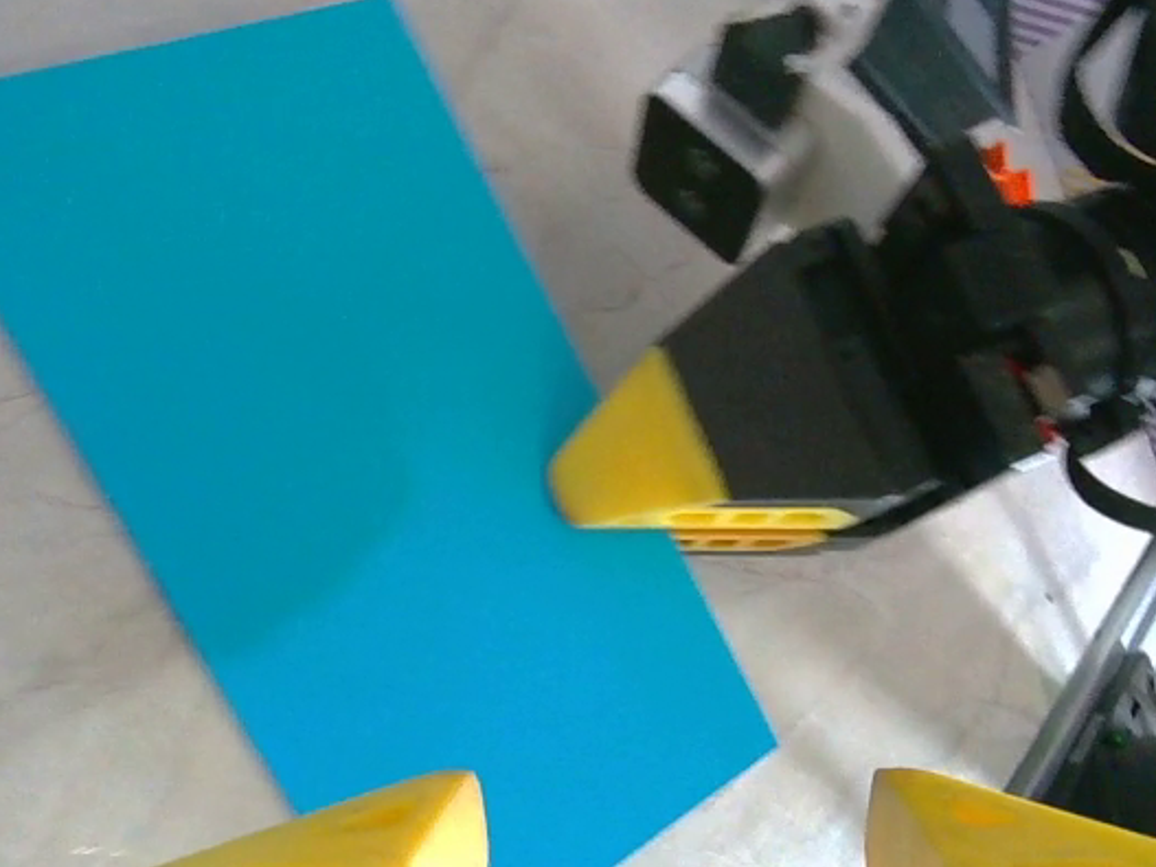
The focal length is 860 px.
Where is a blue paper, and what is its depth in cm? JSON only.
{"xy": [253, 271], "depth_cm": 17.3}
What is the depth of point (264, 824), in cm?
16.2
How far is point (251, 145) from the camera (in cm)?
17.7
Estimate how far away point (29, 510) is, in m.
0.147
